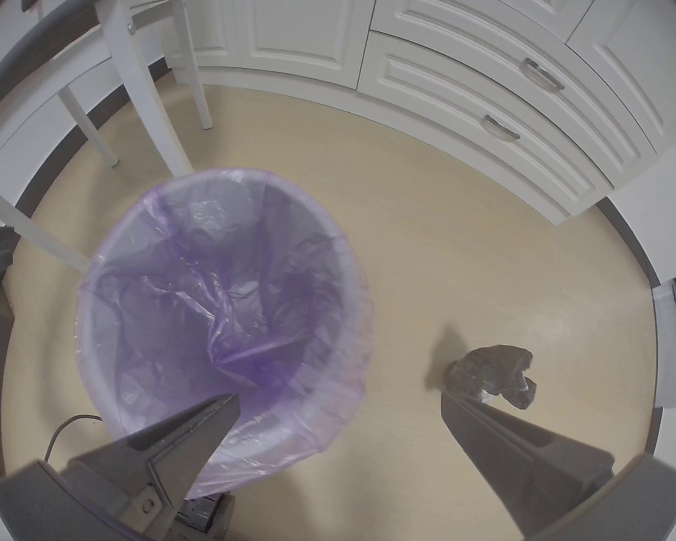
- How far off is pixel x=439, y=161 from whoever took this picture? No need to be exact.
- Close to 59 cm.
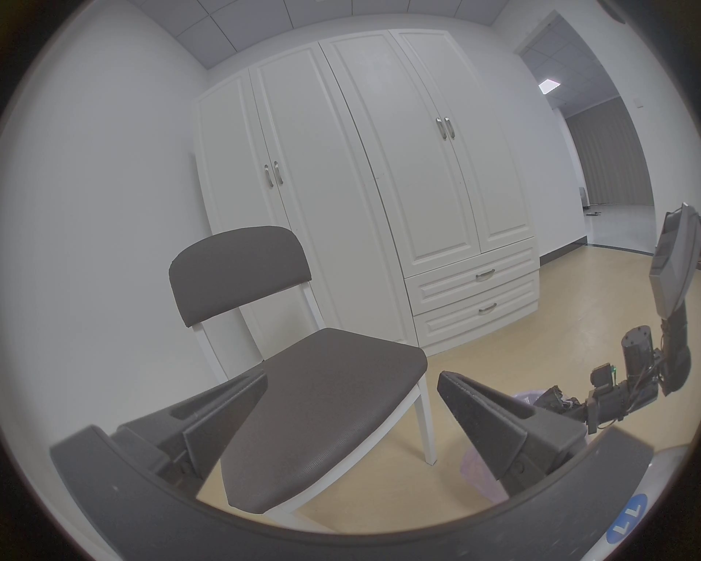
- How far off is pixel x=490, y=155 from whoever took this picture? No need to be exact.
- Close to 67 cm.
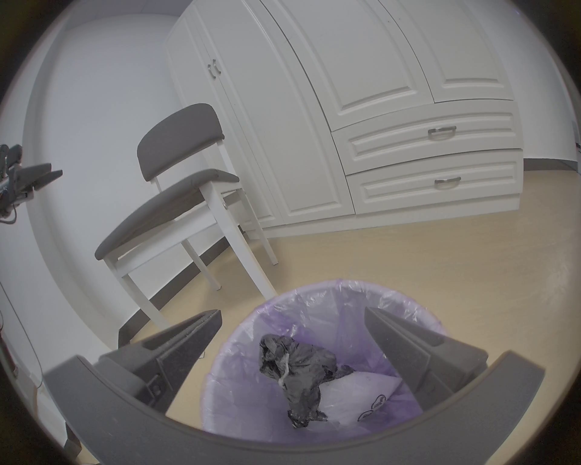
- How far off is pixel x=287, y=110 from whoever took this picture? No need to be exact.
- Close to 56 cm.
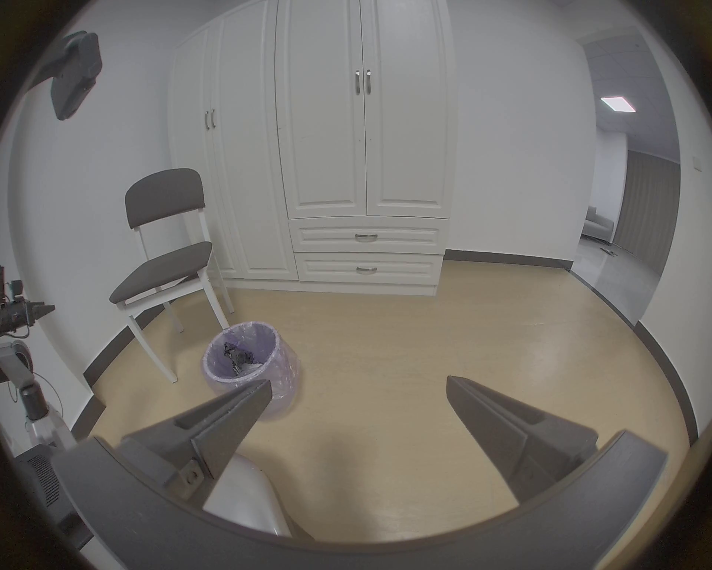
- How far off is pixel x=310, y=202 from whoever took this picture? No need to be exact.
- Close to 87 cm.
